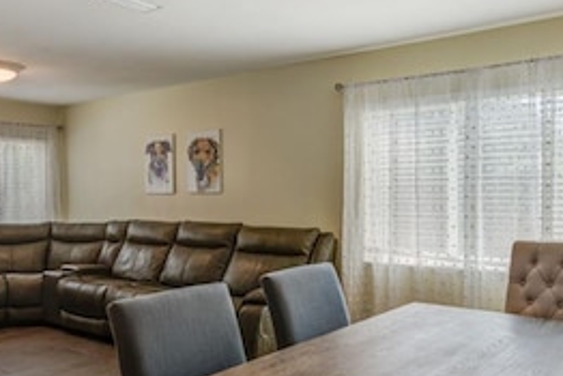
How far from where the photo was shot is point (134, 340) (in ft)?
5.35

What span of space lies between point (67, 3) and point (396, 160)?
236 centimetres

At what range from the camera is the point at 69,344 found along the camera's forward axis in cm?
493

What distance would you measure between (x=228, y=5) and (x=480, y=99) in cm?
173

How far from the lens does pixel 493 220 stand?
11.8 ft

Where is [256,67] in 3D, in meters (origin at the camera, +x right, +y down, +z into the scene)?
(-0.19, -1.06, 5.14)

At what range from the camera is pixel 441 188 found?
3886 mm

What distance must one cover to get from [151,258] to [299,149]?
193 centimetres

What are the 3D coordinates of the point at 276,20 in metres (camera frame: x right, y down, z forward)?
(-0.01, -1.07, 3.71)

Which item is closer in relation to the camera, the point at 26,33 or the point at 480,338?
the point at 480,338

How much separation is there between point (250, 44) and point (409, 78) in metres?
1.21

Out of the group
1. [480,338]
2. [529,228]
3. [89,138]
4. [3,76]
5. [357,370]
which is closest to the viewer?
[357,370]

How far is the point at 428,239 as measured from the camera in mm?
3949

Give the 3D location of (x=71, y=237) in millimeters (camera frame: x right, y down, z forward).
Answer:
(-2281, 564, 6499)

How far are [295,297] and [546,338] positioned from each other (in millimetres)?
953

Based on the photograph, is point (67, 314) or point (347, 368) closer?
point (347, 368)

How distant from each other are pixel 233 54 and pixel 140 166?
7.52 ft

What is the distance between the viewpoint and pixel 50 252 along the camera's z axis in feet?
21.5

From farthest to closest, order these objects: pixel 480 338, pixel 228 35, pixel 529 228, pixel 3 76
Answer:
pixel 3 76 → pixel 228 35 → pixel 529 228 → pixel 480 338

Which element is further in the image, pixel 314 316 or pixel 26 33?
pixel 26 33

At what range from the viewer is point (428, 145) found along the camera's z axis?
3967 mm

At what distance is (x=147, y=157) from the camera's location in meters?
6.35

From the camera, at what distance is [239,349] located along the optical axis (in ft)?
6.31
